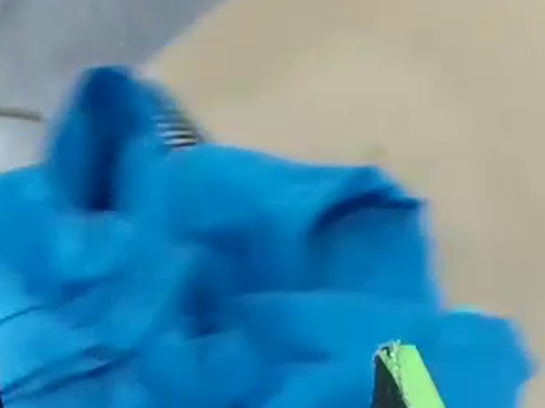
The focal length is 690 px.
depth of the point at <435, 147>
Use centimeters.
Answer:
46.3 cm
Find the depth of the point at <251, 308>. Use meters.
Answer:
0.292 m
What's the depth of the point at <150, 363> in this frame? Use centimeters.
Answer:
25.5 cm
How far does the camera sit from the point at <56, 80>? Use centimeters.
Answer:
167.1 cm
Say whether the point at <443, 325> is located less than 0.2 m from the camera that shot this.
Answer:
no
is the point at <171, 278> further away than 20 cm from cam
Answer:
yes
